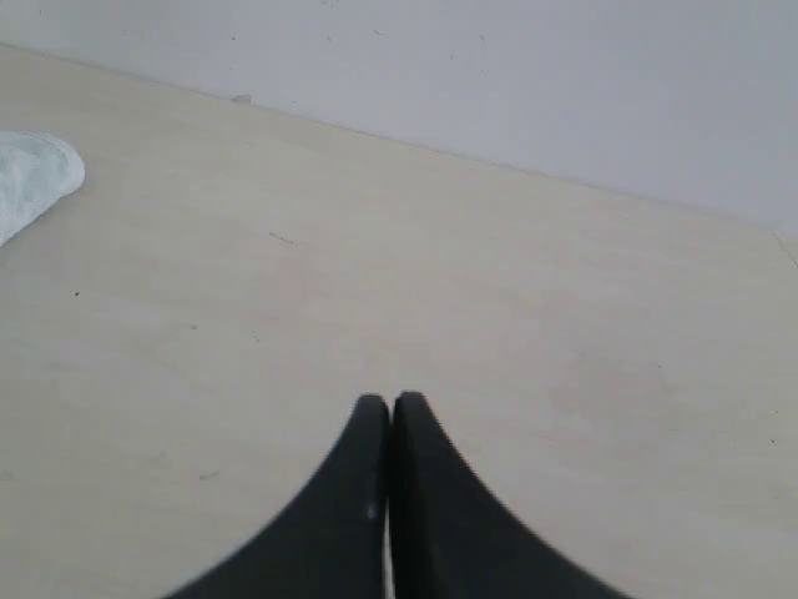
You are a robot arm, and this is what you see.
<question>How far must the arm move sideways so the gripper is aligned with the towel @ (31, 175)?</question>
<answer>24.7 centimetres left</answer>
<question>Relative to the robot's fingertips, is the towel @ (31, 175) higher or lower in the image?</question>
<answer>higher</answer>
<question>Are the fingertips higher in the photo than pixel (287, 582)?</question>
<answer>yes</answer>
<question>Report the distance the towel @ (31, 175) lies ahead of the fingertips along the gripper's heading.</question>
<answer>32.4 centimetres</answer>
